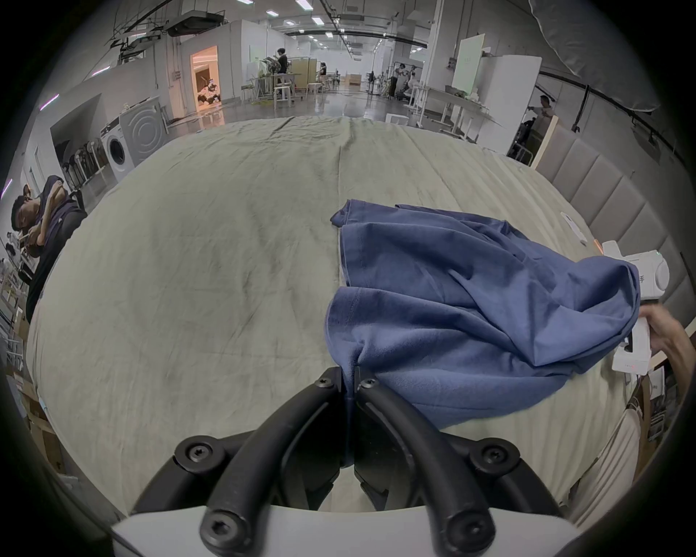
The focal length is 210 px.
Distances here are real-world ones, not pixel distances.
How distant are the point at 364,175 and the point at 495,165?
59.2 cm

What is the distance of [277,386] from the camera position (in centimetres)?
14.5

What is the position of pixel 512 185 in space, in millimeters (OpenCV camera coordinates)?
(513, -296, 467)

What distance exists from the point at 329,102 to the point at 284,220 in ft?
16.317

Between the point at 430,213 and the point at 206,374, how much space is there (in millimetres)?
309

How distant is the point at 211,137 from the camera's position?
0.528 meters

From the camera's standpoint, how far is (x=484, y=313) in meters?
0.180

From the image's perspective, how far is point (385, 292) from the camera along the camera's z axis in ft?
0.546

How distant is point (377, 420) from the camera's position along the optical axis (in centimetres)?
6.8

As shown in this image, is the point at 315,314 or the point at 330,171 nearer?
the point at 315,314

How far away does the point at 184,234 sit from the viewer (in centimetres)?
23.3

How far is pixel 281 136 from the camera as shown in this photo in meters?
0.479

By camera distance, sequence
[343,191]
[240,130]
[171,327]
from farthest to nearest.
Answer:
[240,130] → [343,191] → [171,327]

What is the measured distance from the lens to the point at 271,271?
20.8cm

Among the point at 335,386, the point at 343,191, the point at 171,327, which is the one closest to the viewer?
the point at 335,386

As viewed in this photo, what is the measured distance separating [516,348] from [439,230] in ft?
0.489

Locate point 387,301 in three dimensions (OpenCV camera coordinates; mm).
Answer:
(32, 18, 164)

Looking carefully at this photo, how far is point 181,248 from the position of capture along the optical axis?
0.217 meters

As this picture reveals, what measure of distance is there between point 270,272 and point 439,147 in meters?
0.651

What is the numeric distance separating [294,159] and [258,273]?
0.978ft

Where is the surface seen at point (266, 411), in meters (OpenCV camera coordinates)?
(-0.064, 0.103, 0.132)

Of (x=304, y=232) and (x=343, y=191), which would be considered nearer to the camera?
(x=304, y=232)

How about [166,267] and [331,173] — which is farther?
[331,173]
